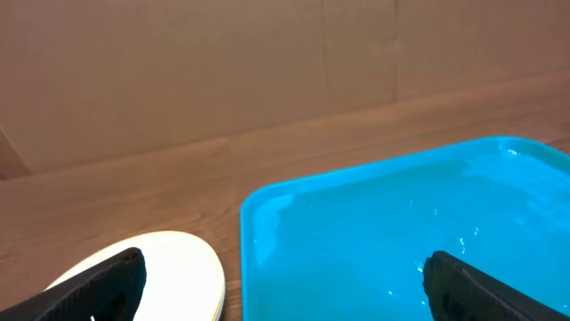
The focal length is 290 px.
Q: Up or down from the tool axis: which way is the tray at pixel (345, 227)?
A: down
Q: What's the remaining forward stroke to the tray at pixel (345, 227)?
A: 19.0 centimeters
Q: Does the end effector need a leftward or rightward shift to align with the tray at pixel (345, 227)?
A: right
